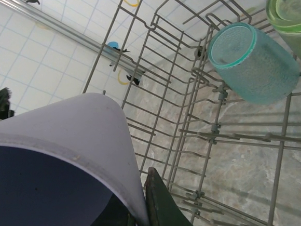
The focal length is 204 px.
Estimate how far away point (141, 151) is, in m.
0.597
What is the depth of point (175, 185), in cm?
38.5
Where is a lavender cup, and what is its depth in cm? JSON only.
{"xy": [62, 135], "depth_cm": 6.0}
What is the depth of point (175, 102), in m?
0.545
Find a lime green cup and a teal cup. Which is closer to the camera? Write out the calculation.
Lime green cup: at (285, 5), depth ≈ 13.3 cm
Teal cup: at (252, 65), depth ≈ 20.8 cm
Comparison: 13.3 < 20.8
Closer to the camera: lime green cup
